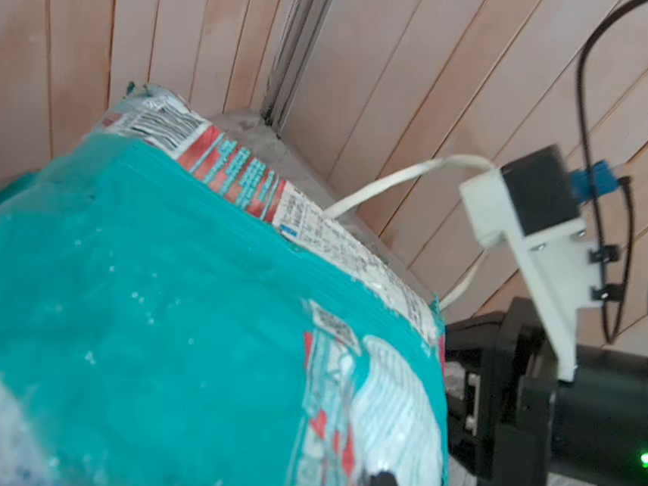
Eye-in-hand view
Operator: For this image, determine the depth of the surface at (7, 165).
Options: 29.1 cm | 14.9 cm | 56.9 cm | 7.6 cm
Robot: 56.9 cm
Operator: Let me know the depth of the surface at (84, 75).
Options: 110.7 cm | 55.5 cm
Robot: 55.5 cm
Operator: What is the distance between the camera and the surface at (564, 262)?
Options: 11.3 cm | 21.6 cm
Robot: 21.6 cm
